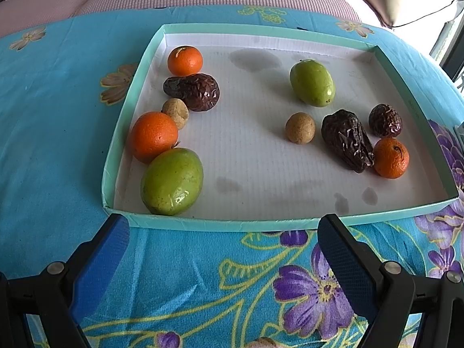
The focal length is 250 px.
Suppose the small orange @ (186,59) and the dark wrinkled date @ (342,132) swapped positions. From the camera's view, which side of the dark wrinkled date would the small orange @ (186,59) sit on, right or left? right
Sliding the small orange @ (186,59) straight sideways in the image until it meets the dark wrinkled date, which direction would it travel: right or left? right
